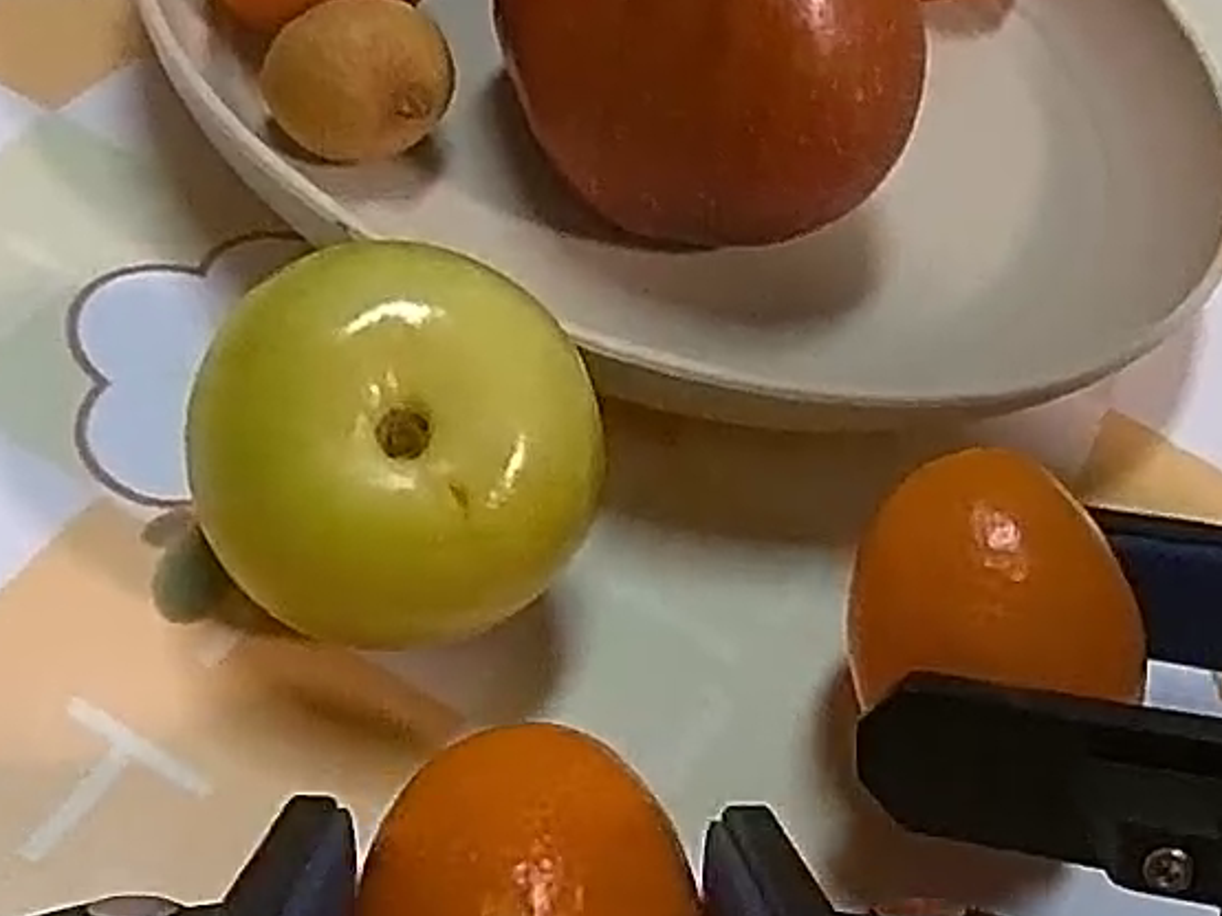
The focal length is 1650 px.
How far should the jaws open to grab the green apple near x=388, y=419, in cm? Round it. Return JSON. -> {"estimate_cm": 5}
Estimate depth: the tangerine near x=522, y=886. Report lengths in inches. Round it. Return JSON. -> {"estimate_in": 6}
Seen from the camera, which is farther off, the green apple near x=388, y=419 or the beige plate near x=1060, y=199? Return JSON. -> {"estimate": "beige plate"}
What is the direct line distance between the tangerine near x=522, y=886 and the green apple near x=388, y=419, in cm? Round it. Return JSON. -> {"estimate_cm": 5}
